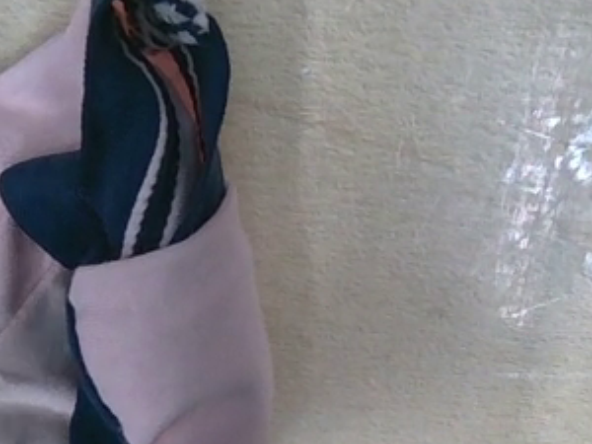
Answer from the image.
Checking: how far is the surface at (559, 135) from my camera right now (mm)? 130 millimeters
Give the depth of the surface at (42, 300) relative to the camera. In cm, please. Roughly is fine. 13 centimeters
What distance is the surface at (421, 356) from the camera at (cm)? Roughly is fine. 15 centimeters
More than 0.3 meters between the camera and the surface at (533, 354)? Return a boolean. false
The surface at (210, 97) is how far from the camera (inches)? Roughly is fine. 5 inches
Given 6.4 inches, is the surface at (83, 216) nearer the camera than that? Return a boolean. true
